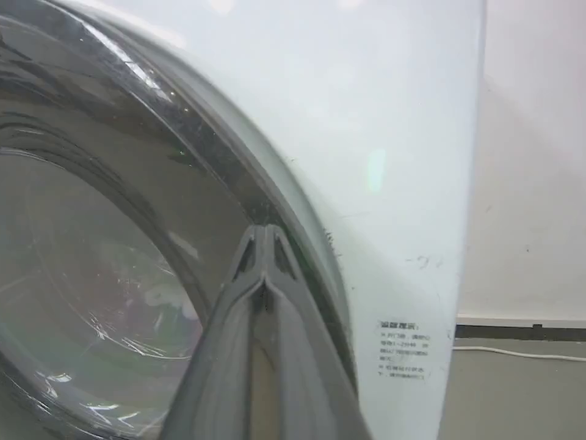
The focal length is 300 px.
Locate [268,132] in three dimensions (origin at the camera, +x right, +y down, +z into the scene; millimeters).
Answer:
(-13, -48, 162)

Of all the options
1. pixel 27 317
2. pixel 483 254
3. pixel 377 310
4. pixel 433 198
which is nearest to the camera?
pixel 433 198

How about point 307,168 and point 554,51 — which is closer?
point 307,168

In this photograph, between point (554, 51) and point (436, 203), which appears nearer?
point (436, 203)

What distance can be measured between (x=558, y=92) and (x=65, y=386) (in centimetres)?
92.8

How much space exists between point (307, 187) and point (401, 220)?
5.4 centimetres

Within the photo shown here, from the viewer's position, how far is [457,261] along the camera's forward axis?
17.5 centimetres

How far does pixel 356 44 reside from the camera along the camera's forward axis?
0.148 m

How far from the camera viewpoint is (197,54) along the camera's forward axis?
15.5 centimetres

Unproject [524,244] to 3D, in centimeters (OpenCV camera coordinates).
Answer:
(51.5, 5.5, 71.5)

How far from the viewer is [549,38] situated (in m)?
0.570

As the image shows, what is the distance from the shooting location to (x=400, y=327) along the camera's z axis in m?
0.192

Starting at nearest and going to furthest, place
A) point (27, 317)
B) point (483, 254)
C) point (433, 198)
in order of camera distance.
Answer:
point (433, 198)
point (27, 317)
point (483, 254)

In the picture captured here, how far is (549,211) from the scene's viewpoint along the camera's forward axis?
2.239 feet

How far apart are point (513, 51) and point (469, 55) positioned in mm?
599

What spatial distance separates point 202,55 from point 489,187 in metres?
0.705

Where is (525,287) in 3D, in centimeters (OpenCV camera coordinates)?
(54.4, 15.8, 74.9)

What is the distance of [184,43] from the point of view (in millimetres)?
154

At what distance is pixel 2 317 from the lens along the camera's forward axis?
0.940 ft

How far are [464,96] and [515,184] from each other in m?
0.649

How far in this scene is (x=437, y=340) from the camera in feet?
0.629

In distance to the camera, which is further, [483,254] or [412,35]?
[483,254]

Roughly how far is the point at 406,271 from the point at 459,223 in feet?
0.124
